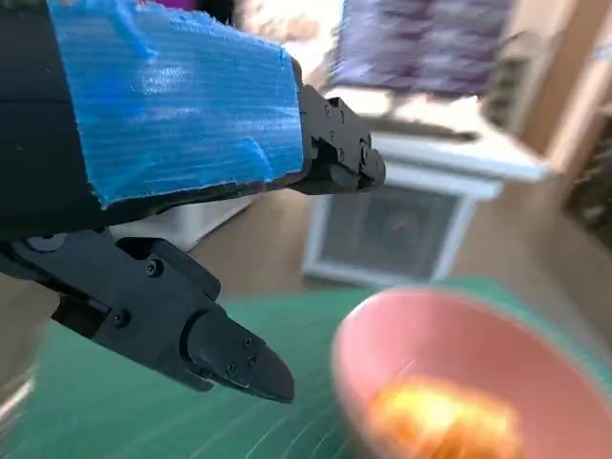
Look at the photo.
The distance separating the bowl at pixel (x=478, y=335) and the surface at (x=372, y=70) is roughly 42.1 inches.
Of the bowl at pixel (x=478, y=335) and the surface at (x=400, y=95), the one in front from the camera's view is the bowl at pixel (x=478, y=335).
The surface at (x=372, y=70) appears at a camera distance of 47.0 inches.
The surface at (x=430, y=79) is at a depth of 46.8 inches.
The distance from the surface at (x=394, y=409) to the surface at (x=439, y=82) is 46.5 inches.
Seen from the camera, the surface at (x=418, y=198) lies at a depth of 48.5 inches.
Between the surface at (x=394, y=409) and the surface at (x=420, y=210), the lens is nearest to the surface at (x=394, y=409).
